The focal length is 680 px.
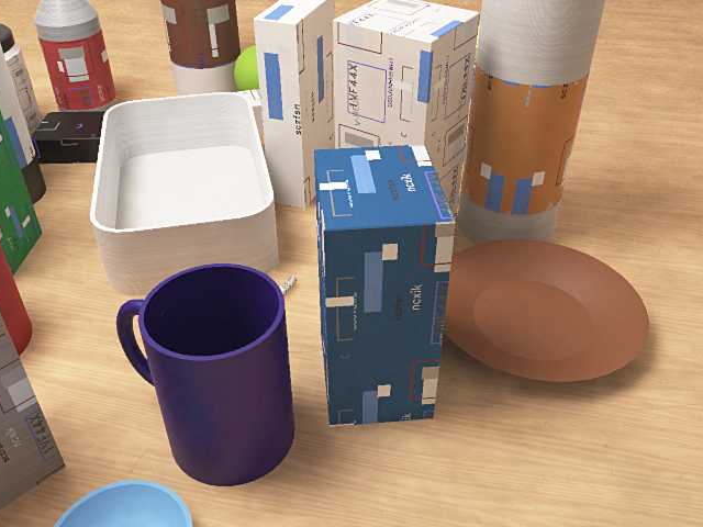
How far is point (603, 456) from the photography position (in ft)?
1.421

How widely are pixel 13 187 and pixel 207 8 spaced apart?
33.5cm

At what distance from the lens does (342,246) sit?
1.180 ft

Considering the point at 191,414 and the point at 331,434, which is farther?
the point at 331,434

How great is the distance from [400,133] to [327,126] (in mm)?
184

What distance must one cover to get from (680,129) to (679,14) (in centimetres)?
42.3

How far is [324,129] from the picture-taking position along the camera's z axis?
2.161 ft

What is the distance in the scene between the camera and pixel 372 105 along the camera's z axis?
1.632ft

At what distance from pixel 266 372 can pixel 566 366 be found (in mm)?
224

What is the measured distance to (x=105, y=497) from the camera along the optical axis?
0.393m

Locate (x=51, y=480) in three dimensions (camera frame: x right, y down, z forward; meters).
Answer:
(-0.185, 0.134, 0.418)

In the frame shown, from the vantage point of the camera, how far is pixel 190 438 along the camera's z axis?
391 mm

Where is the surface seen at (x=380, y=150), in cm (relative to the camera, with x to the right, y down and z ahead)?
(1.8, -6.9, 41.8)

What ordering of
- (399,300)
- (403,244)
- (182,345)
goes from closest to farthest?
1. (403,244)
2. (399,300)
3. (182,345)

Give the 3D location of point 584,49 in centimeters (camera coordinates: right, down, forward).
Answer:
(17.0, -15.6, 49.9)

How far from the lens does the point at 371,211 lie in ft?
1.199

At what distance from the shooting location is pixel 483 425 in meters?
0.452

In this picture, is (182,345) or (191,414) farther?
(182,345)

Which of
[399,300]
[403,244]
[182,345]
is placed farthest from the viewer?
[182,345]

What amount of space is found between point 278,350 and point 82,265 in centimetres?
28.8

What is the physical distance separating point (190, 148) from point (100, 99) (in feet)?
0.481

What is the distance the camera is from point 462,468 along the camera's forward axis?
16.76 inches

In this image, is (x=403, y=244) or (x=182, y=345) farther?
(x=182, y=345)
